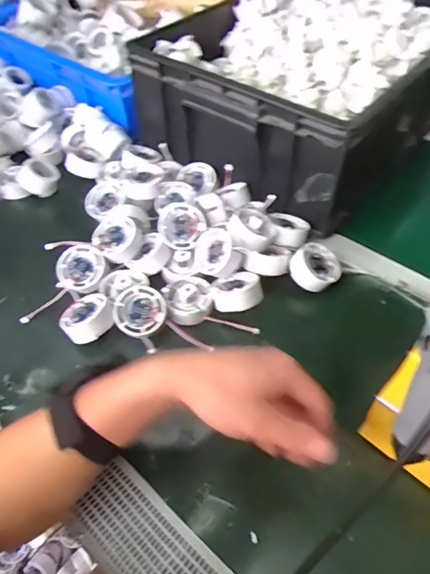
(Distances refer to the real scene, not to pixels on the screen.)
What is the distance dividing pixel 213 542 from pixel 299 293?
0.291 metres

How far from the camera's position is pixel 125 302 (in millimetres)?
498

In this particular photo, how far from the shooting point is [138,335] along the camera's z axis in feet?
1.631

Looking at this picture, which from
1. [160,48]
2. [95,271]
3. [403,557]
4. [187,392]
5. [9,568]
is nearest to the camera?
[187,392]

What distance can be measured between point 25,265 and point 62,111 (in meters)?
0.285

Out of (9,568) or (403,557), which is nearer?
(403,557)

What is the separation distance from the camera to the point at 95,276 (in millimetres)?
545

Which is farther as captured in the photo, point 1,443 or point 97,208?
point 97,208

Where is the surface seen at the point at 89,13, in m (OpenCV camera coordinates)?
(-0.244, -0.528, 0.866)

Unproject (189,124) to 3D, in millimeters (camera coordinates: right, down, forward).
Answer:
(-35, -228, 627)

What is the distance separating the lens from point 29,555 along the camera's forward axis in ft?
2.741

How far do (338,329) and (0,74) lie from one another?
2.523ft

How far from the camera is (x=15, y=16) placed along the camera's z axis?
81.0 centimetres

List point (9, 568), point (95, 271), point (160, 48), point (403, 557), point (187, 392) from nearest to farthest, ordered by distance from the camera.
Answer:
point (187, 392), point (403, 557), point (95, 271), point (160, 48), point (9, 568)

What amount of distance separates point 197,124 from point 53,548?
811 mm

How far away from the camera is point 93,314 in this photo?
0.488m

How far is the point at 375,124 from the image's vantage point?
1.677 feet

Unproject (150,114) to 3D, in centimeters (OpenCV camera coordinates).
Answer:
(-9.9, -26.6, 69.2)

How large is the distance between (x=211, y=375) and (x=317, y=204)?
1.030 ft

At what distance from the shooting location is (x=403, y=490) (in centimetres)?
39.5

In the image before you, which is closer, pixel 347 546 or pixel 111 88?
pixel 347 546

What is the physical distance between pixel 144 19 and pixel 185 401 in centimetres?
73.4

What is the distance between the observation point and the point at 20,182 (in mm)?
690
